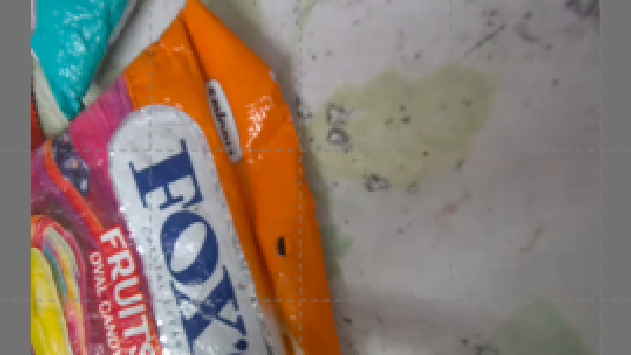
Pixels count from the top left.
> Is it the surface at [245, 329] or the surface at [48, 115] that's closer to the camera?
The surface at [245, 329].
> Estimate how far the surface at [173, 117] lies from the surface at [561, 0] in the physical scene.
3.6 inches.
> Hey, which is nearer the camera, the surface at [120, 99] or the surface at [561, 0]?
The surface at [561, 0].
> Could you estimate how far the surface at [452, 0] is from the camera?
3.9 inches.
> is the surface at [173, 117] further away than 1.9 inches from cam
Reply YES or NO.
YES.
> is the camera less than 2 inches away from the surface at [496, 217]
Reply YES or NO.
NO.
